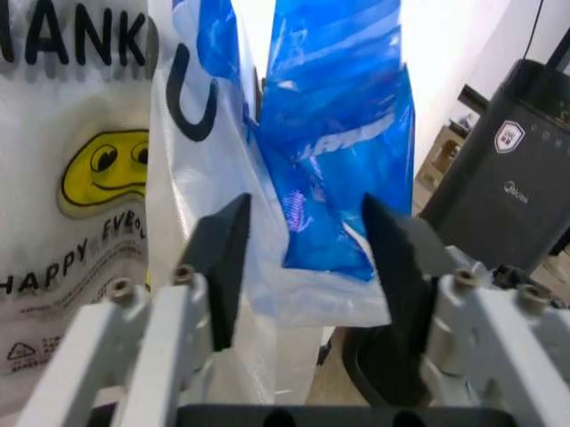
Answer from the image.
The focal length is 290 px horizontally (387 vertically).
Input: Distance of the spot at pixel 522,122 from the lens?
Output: 0.51 meters.
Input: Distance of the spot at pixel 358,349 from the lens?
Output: 0.74 meters.
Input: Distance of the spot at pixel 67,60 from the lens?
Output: 0.19 meters.
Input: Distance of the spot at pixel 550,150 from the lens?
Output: 0.49 meters.
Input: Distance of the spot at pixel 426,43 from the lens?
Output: 0.41 meters.
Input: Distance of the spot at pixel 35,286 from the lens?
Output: 0.23 meters.
